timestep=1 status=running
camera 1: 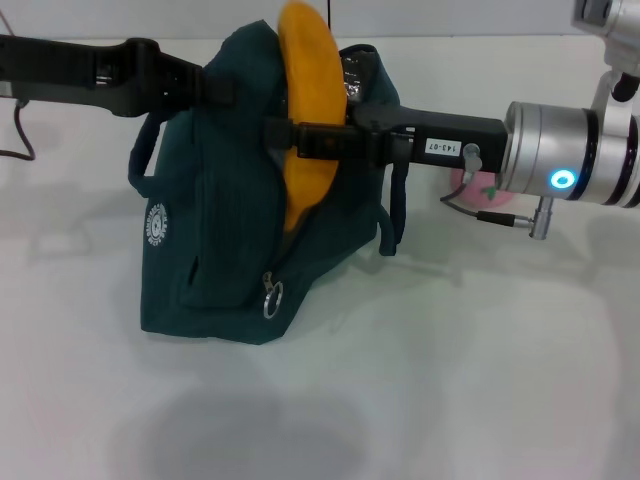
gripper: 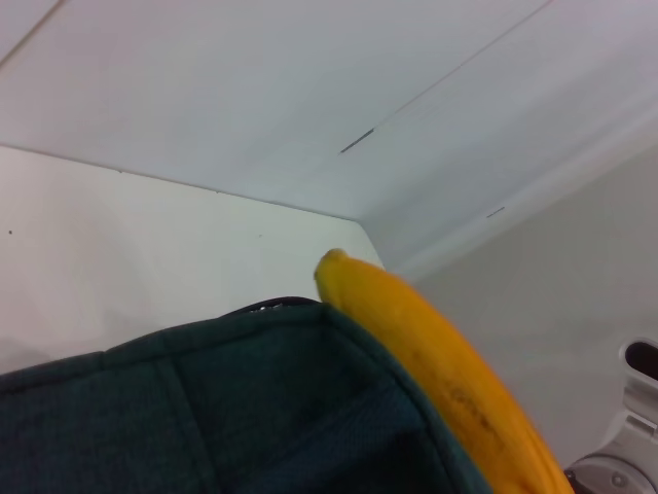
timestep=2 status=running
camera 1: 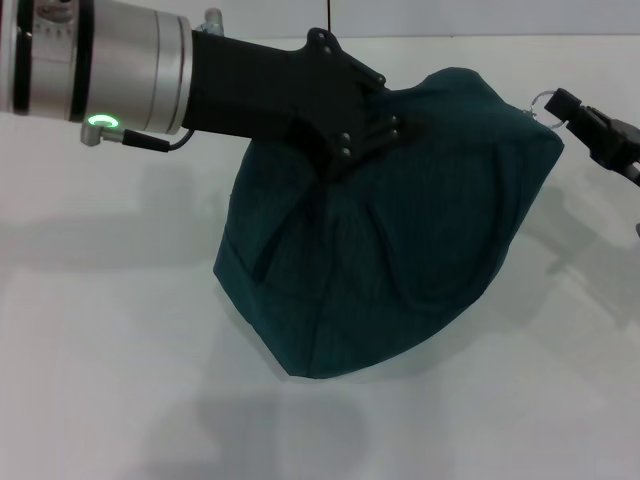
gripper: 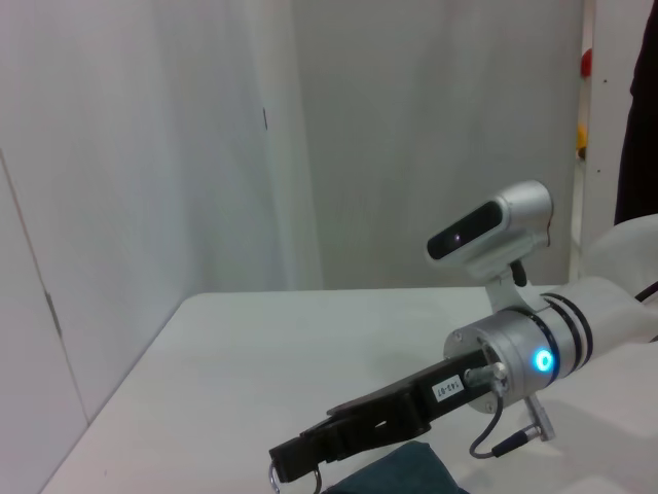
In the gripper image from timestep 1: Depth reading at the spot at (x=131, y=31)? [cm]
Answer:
36.7cm from the camera.
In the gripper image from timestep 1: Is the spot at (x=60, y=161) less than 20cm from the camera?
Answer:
No
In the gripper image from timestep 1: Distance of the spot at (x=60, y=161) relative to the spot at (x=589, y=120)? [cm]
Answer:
It comes to 81.6cm.
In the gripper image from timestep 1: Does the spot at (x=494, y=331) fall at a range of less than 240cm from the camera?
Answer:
Yes
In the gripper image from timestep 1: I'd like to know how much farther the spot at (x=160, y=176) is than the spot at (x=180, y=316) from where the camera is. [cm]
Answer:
About 7.4cm.
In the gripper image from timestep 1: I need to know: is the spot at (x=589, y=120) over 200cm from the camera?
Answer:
No
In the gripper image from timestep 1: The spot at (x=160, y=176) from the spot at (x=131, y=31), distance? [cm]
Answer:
~18.3cm
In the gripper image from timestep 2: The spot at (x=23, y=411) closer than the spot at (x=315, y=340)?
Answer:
Yes
